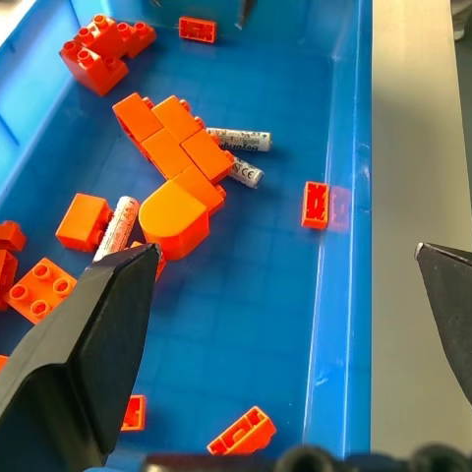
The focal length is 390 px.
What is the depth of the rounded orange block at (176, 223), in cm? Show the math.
Physical size ≈ 3.7 cm
Edge pixels: (149, 196), (197, 244)
Apparent size = √((197 − 149)² + (244 − 196)²) = 68 px
Depth = focal length × physical size ÷ apparent size = 390 × 3.7 ÷ 68 = 21.2 cm
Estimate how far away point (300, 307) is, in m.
0.216
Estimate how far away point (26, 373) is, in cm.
5.7
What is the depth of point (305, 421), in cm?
18.7
